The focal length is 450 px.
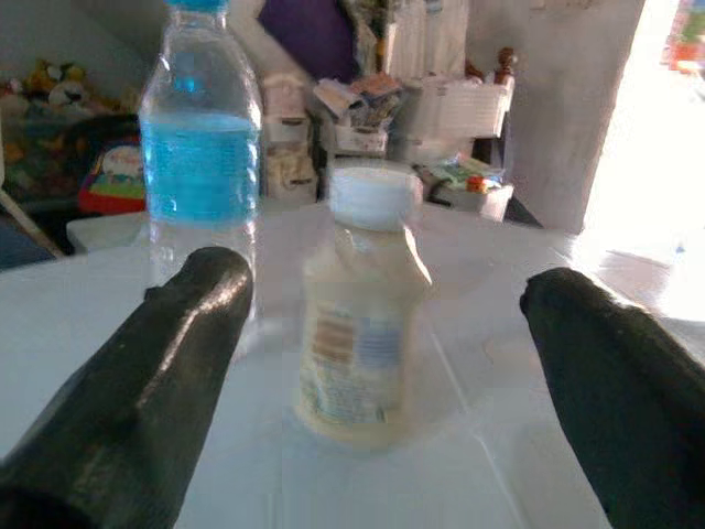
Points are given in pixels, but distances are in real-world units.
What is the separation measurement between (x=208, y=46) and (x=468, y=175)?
4.883 feet

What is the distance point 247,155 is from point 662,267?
537 mm

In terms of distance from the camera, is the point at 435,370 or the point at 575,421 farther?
the point at 435,370

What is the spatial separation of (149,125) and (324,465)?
18.8 centimetres

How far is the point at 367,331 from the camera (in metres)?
0.196

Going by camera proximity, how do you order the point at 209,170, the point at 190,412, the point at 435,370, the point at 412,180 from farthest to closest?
the point at 435,370
the point at 209,170
the point at 412,180
the point at 190,412

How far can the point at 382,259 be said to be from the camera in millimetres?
187

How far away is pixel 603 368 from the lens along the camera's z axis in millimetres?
73

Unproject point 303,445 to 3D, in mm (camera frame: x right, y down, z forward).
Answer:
(-23, 92, 221)

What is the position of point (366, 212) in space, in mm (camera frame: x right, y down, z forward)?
(6, -20, 182)

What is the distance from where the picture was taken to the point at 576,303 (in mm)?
83

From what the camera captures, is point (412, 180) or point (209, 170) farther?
point (209, 170)

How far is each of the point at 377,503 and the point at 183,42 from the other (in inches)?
9.13

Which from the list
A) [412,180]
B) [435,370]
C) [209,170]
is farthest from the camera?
[435,370]

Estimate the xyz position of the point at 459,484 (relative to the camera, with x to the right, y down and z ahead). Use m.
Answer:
(0.051, 0.105, 0.207)

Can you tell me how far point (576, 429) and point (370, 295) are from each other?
0.377 feet

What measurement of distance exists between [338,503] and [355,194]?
0.133 meters

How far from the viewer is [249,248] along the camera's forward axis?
0.263m

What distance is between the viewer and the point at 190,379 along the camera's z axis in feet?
0.221

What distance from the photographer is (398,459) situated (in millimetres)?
219

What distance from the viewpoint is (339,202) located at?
186 millimetres

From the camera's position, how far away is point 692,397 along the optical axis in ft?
0.199

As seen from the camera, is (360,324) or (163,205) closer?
(360,324)
